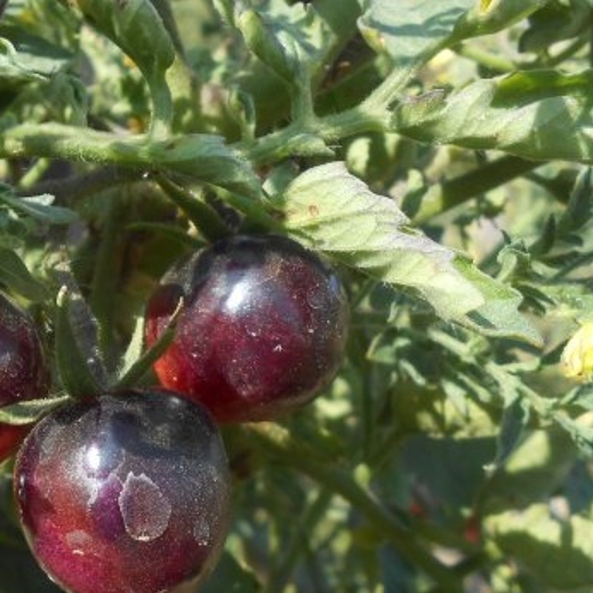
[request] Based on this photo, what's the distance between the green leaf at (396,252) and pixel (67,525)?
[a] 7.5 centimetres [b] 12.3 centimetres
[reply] a
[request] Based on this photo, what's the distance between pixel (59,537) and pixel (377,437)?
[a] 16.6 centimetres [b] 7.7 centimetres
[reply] a
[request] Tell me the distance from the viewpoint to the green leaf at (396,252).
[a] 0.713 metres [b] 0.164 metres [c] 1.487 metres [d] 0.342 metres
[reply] d
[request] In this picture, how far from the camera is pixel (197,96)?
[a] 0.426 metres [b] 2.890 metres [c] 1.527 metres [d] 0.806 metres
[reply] a
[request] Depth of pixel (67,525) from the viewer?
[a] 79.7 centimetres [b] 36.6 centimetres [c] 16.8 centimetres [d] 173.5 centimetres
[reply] b
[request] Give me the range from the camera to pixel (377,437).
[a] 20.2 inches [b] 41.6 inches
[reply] a
